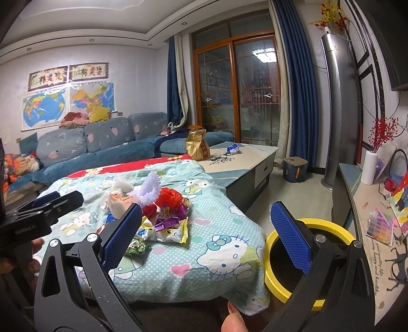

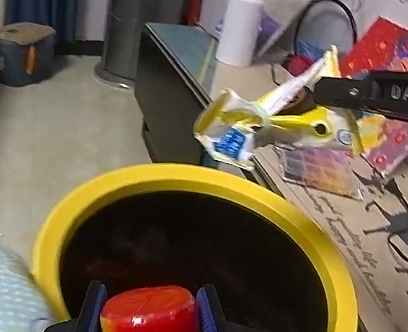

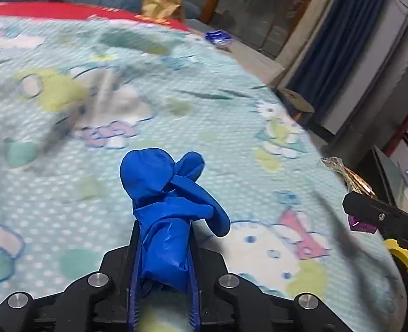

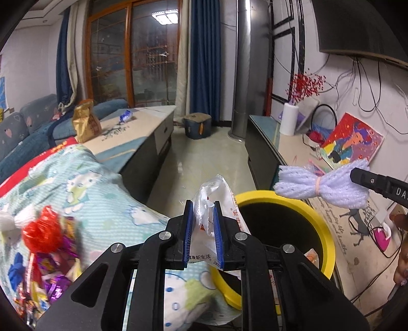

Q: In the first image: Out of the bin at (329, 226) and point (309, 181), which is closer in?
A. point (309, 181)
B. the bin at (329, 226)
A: B
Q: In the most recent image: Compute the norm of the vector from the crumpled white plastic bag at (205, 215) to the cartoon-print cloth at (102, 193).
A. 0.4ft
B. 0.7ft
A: B
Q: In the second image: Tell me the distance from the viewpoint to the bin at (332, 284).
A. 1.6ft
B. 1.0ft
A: B
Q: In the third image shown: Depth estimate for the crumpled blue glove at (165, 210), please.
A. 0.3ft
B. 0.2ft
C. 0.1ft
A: A
